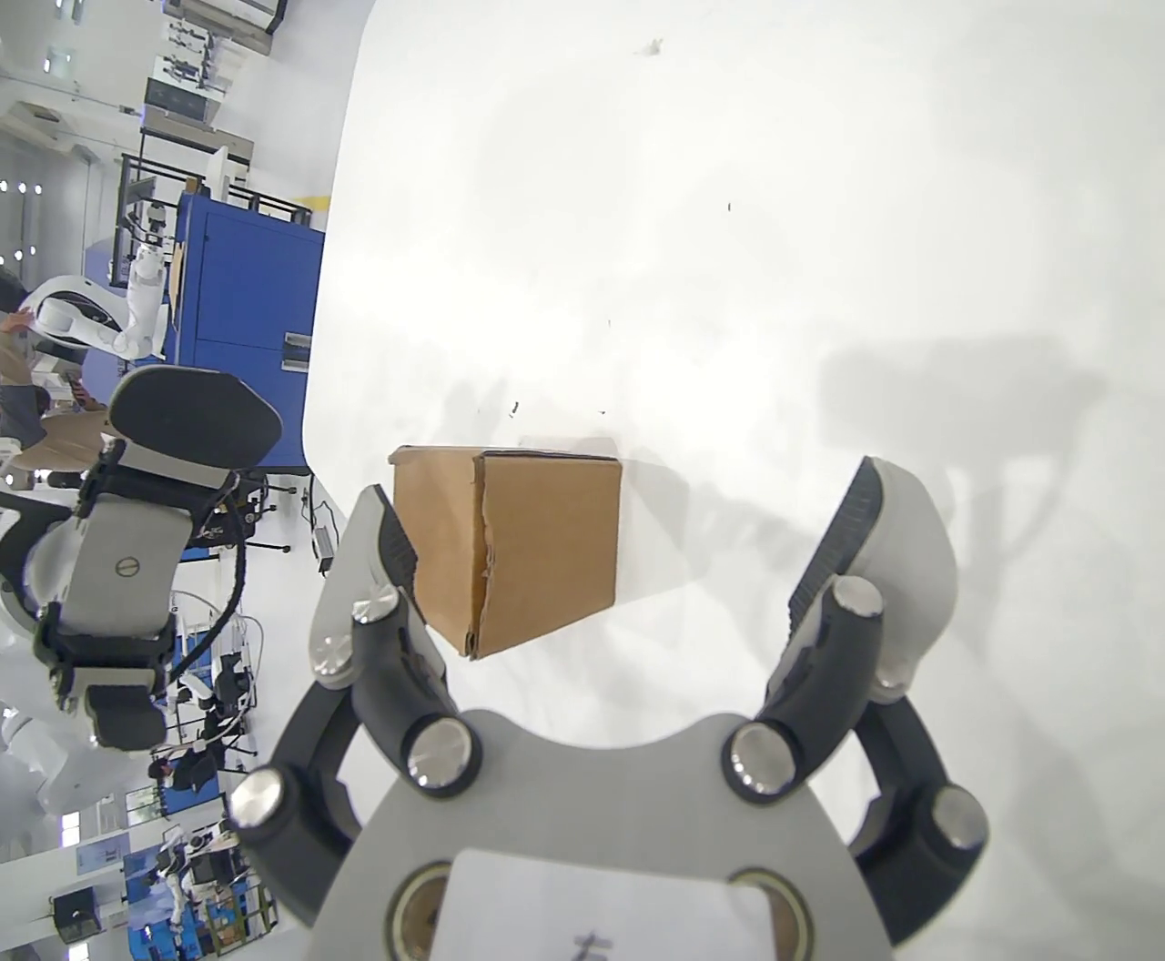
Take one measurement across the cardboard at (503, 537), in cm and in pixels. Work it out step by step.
Real size ≈ 8.1 cm
Opposite edges: (501, 649), (506, 449)
Apparent size = √((506 − 501)² + (649 − 449)²) = 200 px
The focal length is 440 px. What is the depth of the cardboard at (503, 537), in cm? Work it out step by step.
Depth = focal length × real size ÷ apparent size = 440 × 8.1 ÷ 200 = 17.8 cm
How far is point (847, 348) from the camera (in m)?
0.157
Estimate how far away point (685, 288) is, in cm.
20.0
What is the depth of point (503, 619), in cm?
17.2
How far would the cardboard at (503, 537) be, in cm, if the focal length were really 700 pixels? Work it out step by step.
Depth = focal length × real size ÷ apparent size = 700 × 8.1 ÷ 200 = 28.4 cm
